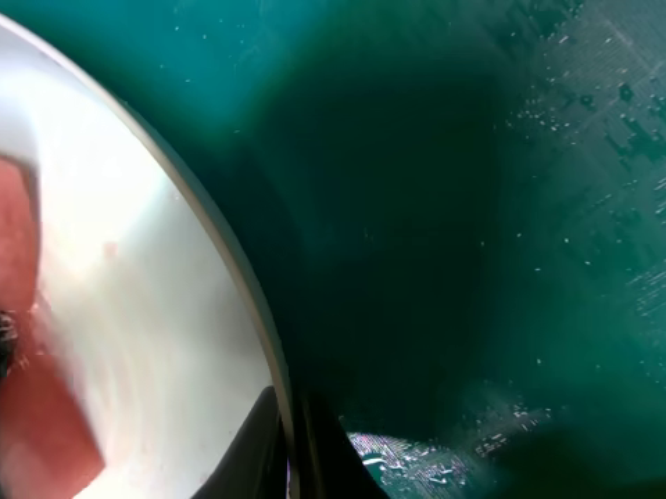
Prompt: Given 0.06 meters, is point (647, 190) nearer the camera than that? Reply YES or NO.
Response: NO

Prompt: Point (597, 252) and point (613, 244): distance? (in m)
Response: approximately 0.003 meters

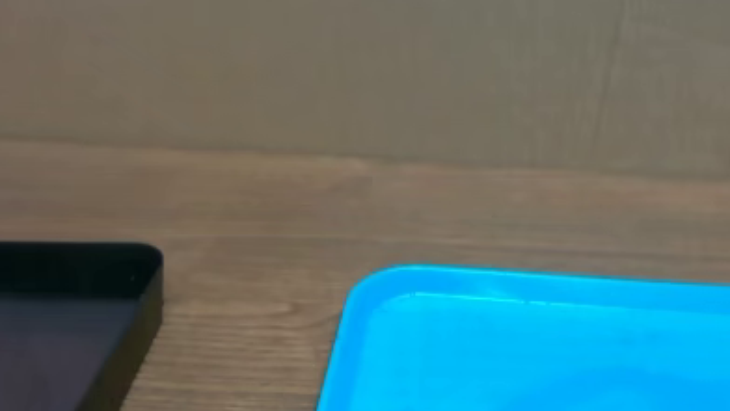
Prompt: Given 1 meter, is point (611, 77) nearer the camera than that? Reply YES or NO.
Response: YES

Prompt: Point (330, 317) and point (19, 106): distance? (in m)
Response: approximately 0.463 meters

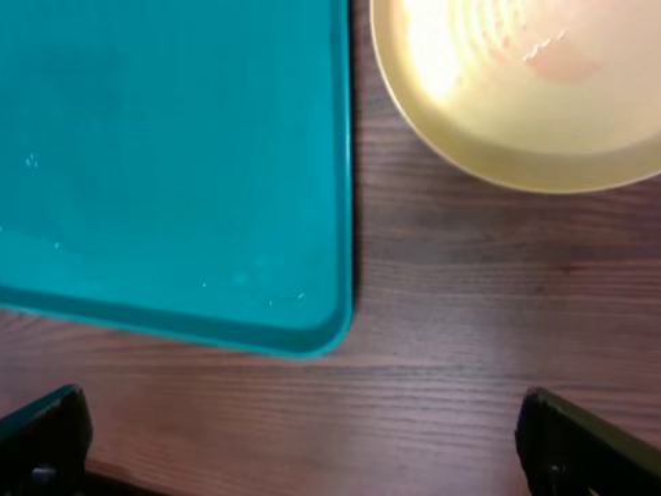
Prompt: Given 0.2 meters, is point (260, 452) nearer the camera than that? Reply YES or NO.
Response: NO

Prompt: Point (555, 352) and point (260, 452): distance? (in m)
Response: approximately 0.253 meters

